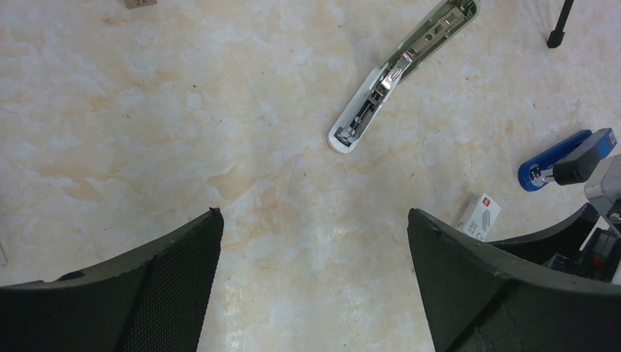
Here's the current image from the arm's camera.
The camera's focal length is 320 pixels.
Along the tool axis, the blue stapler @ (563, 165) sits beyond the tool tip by 15.6cm.
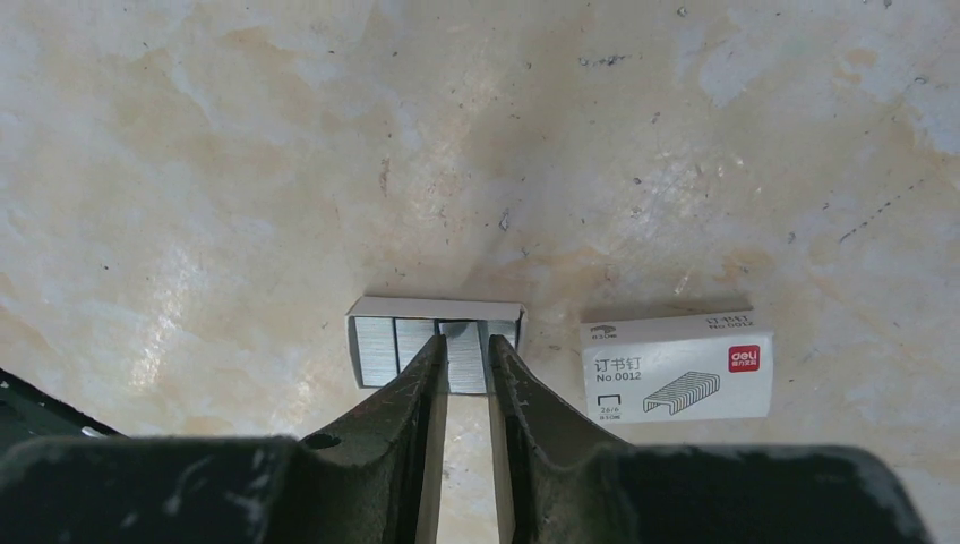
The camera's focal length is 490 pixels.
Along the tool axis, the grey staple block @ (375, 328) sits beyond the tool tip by 0.8cm.
